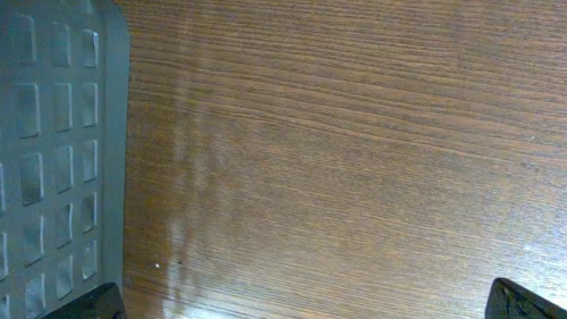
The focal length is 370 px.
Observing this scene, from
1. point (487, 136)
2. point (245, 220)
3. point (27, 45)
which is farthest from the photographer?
point (245, 220)

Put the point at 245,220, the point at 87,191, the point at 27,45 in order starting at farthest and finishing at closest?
the point at 245,220 > the point at 87,191 > the point at 27,45

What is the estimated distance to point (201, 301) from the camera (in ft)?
1.01

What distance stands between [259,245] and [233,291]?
0.157ft

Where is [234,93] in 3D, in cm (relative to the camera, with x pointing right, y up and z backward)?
(-3.4, 4.6, -26.5)

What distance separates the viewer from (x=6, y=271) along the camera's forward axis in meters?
0.20

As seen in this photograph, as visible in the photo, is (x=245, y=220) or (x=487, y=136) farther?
(x=245, y=220)

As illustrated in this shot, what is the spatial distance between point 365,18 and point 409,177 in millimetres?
106

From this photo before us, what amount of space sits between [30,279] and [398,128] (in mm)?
235

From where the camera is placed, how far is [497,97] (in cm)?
21.5

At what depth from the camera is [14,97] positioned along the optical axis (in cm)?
18.6

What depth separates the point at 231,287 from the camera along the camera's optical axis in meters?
0.30

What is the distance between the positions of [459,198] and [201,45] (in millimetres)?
204

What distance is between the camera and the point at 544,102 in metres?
0.21

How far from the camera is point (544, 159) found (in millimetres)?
213

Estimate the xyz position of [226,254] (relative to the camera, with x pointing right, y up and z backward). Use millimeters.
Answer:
(-45, -75, -291)

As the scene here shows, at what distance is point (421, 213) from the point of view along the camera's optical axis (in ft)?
0.79

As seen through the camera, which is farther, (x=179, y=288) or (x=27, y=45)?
(x=179, y=288)

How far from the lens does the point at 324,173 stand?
25.6 centimetres

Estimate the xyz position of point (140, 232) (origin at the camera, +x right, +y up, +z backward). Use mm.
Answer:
(-118, -60, -311)

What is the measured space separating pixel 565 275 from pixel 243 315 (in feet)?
0.77

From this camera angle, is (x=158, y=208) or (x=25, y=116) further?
(x=158, y=208)

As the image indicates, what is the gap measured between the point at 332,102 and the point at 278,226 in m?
0.10
